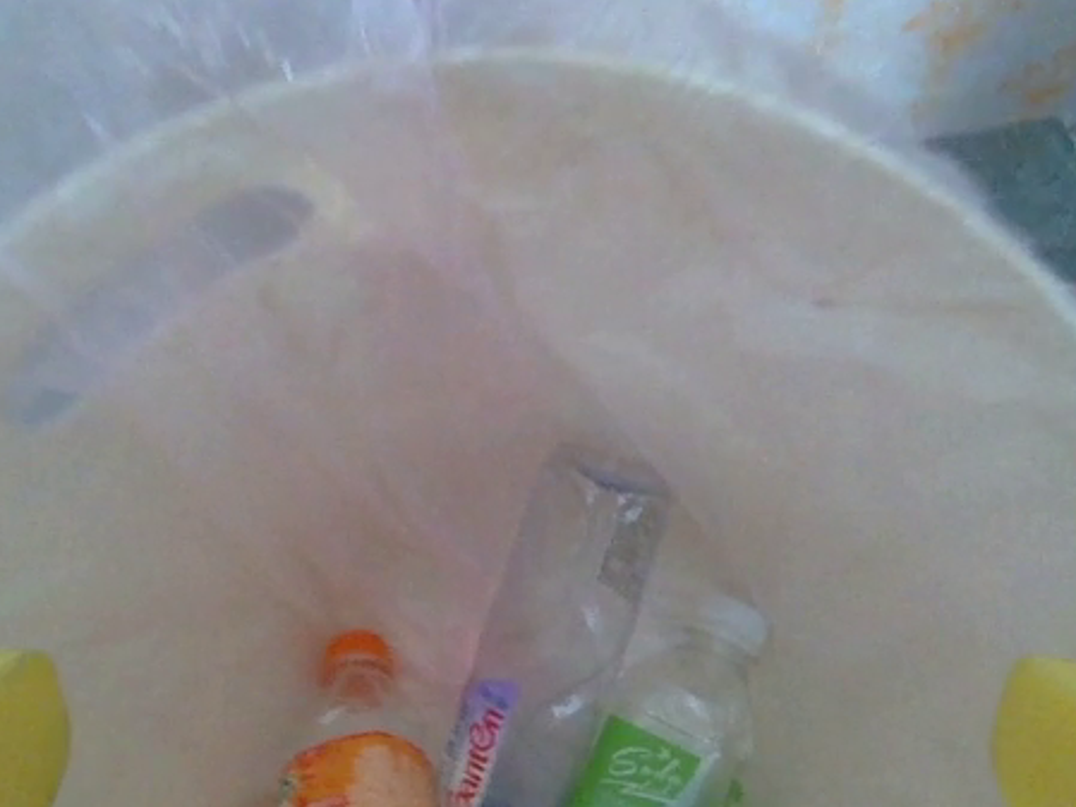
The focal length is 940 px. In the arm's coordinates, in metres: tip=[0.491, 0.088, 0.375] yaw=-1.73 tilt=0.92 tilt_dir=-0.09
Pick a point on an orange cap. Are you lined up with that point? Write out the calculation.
Orange cap: at (355, 645)
Where the gripper would land if it went straight down: (597, 776)
Gap right in the image ≈ -0.103 m
Gap up in the image ≈ 0.052 m
Image right, in the arm's axes = (cos(yaw), sin(yaw)) = (cos(-1.73), sin(-1.73)) = (-0.159, -0.987)
Image up, in the arm's axes = (-sin(yaw), cos(yaw)) = (0.987, -0.159)
Move = gap right * image right + gap up * image up = -0.103 * (-0.159, -0.987) + 0.052 * (0.987, -0.159) = (0.068, 0.093) m
New position = tip + move = (0.491, 0.088) + (0.068, 0.093) = (0.559, 0.181) m
Length of the move = sqrt(0.068^2 + 0.093^2) = 0.115 m
Lined up (within 0.02 m)? 0.115 >= 0.02, so no
